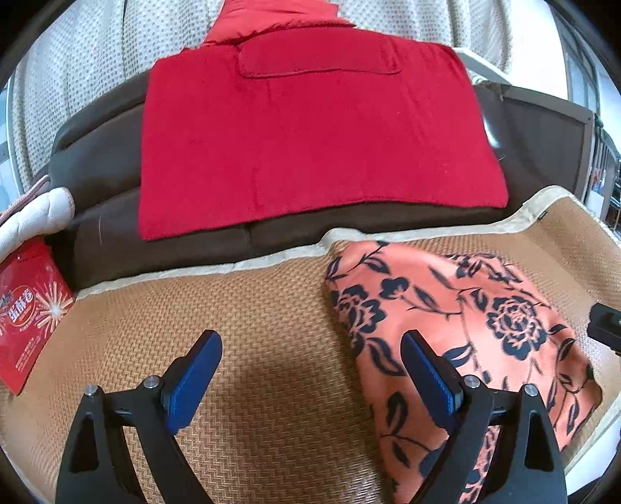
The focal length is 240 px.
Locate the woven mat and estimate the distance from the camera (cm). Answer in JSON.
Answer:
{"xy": [252, 310], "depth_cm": 29.3}

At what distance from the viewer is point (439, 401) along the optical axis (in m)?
0.067

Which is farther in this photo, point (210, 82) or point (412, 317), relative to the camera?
point (210, 82)

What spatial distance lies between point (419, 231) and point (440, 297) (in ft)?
0.924

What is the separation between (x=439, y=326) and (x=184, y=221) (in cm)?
42.2

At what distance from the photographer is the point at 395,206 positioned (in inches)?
16.78

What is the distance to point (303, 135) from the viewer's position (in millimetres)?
399

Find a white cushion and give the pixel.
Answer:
(34, 213)

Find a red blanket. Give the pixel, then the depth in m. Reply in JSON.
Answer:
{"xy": [311, 147], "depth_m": 0.401}

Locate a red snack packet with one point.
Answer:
[26,314]

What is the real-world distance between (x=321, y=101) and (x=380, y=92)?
0.140 meters

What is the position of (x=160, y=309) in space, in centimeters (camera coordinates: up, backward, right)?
(-6.2, -29.4, -21.7)

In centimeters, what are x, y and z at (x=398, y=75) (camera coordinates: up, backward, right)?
(45.8, -40.5, 21.3)

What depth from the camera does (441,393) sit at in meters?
0.067

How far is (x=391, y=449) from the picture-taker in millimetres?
106

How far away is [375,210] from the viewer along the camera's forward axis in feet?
1.397

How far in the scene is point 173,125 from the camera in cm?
37.0

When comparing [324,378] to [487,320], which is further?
[324,378]

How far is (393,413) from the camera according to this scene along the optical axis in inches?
4.62

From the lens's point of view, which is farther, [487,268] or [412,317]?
[487,268]

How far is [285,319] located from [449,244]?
308mm
